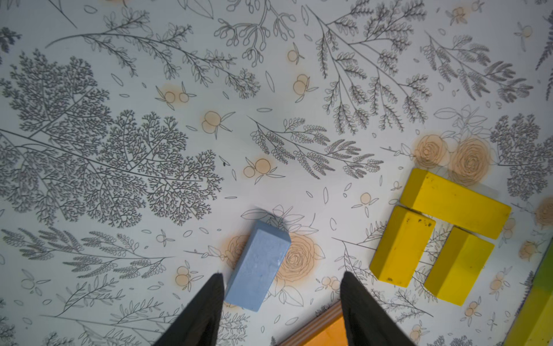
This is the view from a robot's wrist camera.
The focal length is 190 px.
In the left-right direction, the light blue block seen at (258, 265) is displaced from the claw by 15 mm left.
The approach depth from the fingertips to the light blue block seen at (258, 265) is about 38 mm.
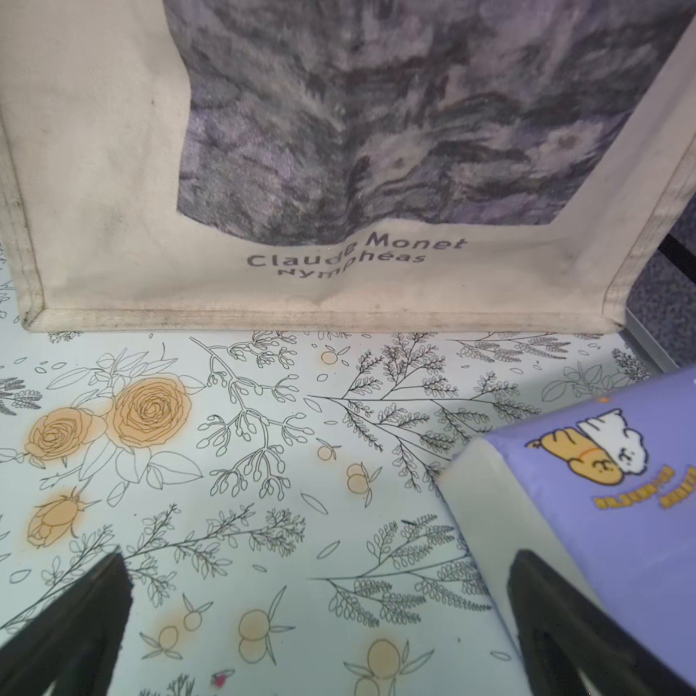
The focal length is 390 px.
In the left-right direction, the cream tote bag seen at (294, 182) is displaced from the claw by 8 mm left.
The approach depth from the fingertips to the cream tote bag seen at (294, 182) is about 96 mm.
